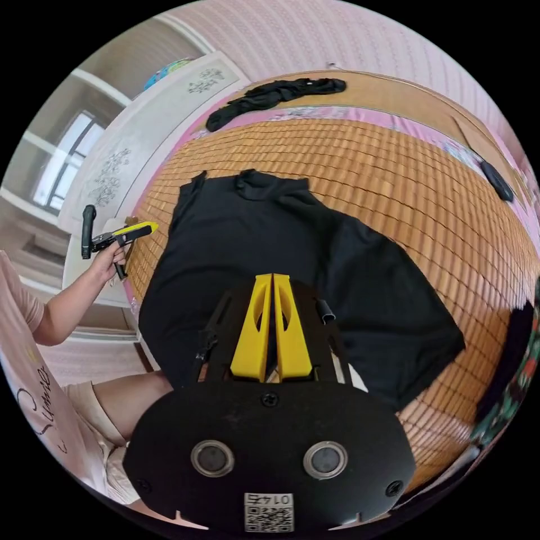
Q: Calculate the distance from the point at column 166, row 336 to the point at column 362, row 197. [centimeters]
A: 54.6 cm.
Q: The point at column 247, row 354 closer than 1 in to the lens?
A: Nope.
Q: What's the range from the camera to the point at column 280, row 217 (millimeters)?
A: 287 mm.
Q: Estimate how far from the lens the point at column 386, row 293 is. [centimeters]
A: 19.0 cm.
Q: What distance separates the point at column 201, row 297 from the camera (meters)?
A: 0.319 m.
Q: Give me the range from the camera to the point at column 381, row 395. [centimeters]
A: 15.4 cm.
